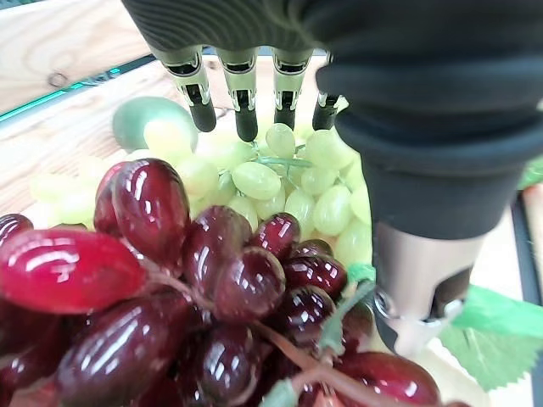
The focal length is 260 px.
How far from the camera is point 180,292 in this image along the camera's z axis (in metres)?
0.088

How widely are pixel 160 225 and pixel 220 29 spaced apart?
0.061 metres

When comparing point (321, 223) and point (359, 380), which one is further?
point (321, 223)

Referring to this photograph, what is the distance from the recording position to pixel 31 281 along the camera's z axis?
66 mm

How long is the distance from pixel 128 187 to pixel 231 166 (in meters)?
0.074

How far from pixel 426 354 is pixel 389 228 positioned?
8.1 cm

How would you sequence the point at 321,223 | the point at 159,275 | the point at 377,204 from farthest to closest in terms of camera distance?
the point at 321,223 > the point at 159,275 > the point at 377,204

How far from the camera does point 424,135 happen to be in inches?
1.97

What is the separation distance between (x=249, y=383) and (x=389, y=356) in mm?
48

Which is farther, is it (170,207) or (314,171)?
(314,171)

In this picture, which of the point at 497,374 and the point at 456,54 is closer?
the point at 456,54

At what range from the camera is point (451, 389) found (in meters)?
0.106

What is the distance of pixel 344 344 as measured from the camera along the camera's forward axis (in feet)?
0.310

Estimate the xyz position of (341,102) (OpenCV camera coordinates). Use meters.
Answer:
(0.033, -0.060, 0.138)

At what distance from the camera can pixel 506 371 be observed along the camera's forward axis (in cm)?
10.5

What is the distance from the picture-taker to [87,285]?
0.072 m

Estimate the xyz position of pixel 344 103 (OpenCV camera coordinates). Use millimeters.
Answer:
(35, -60, 139)

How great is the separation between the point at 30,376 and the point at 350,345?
3.91 inches

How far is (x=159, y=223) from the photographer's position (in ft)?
0.284

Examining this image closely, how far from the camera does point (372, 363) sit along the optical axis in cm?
8.7

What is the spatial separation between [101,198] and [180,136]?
7.4 centimetres

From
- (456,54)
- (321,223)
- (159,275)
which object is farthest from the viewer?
(321,223)

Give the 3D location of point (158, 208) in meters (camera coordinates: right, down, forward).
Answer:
(-0.039, -0.003, 0.086)
